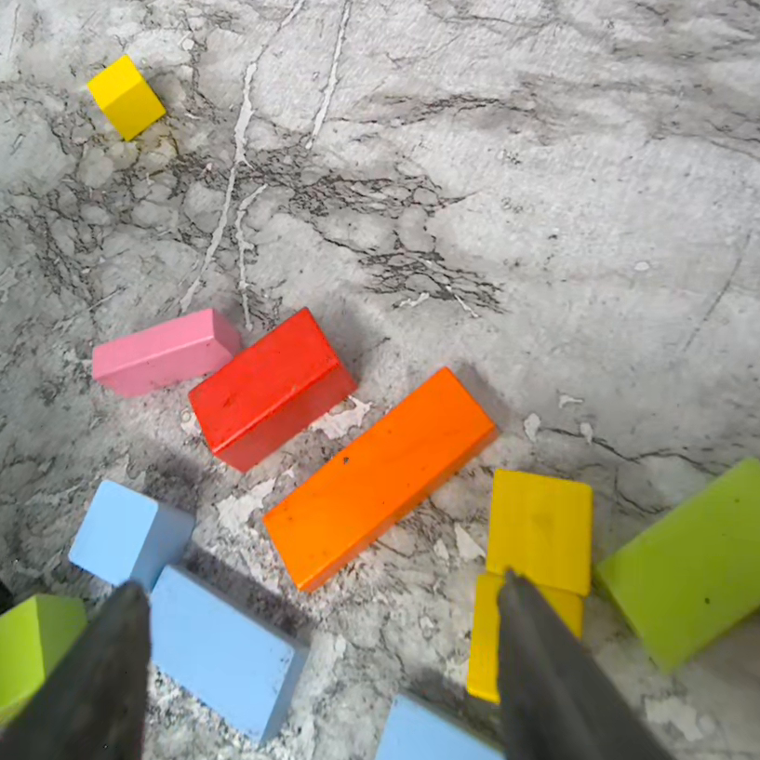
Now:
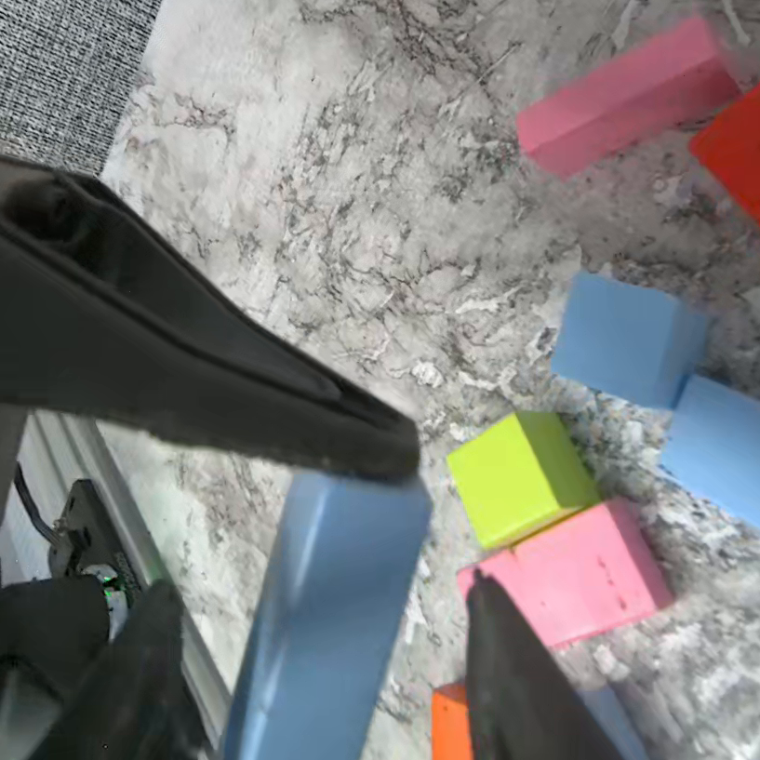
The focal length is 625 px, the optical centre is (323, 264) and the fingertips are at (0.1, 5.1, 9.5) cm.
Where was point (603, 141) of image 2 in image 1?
[154, 378]
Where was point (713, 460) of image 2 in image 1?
[166, 633]
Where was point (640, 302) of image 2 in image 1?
[137, 506]
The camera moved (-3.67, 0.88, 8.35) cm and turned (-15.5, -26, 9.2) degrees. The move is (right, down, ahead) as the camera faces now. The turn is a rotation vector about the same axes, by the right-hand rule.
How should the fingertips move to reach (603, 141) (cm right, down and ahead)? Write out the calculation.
Same point in image 1: (154, 378)
Lens distortion: small
Without the rotation = (154, 378) rotated by (15.5, 26, -9.2) degrees = (450, 207)
Disparity in x = 450 - 603 = -153 px
Pixels from centre = 450 - 323 = 127 px
Depth = (focal length * move right - pixels from centre * move ahead) / disparity = (625 * (-3.67) - 127 * 8.35) / (-153) = (-2293.75 - 1060.45) / (-153) = -3354.2 / (-153) = 21.9 cm
Right of the camera ~ 9.8 cm
Down from the camera ~ -4.0 cm
From the fingertips = (right, down, depth) - fingertips = (9.8, -4.0, 21.9) - (0.1, 5.1, 9.5) = (9.7, -9.1, 12.4) cm
If I closed now, would that point be between the fingertips? no
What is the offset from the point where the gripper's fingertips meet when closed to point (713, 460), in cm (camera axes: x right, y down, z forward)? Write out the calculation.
Same point in image 1: (166, 633)
Lens distortion: small
Without the rotation = (166, 633) rotated by (15.5, 26, -9.2) degrees = (499, 429)
Disparity in x = 499 - 713 = -214 px
Pixels from centre = 499 - 323 = 176 px
Depth = (focal length * move right - pixels from centre * move ahead) / disparity = (625 * (-3.67) - 176 * 8.35) / (-214) = (-2293.75 - 1469.6) / (-214) = -3763.35 / (-214) = 17.6 cm
Right of the camera ~ 11.0 cm
Down from the camera ~ 5.2 cm
From the fingertips = (right, down, depth) - fingertips = (11.0, 5.2, 17.6) - (0.1, 5.1, 9.5) = (10.9, 0.1, 8.1) cm
If I closed now, would that point be between the fingertips? no
